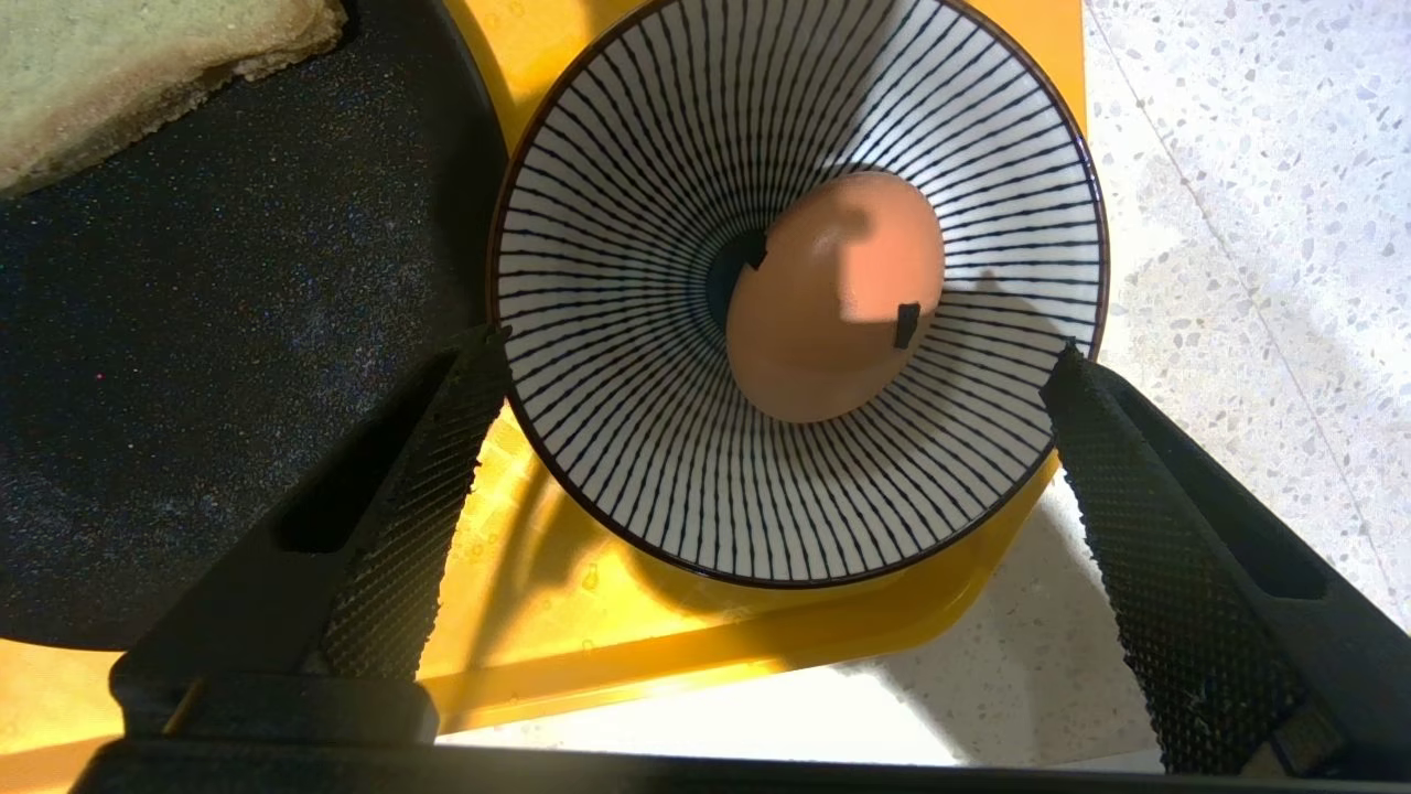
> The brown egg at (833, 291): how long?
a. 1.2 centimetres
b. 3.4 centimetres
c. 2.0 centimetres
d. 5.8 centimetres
d
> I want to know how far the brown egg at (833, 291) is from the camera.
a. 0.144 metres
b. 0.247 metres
a
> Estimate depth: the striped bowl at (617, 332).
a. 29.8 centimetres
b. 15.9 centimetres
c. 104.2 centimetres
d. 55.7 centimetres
b
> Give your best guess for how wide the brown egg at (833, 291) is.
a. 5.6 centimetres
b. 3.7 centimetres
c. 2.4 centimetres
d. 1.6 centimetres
b
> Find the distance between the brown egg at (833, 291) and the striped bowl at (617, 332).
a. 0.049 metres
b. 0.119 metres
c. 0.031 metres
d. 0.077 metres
a
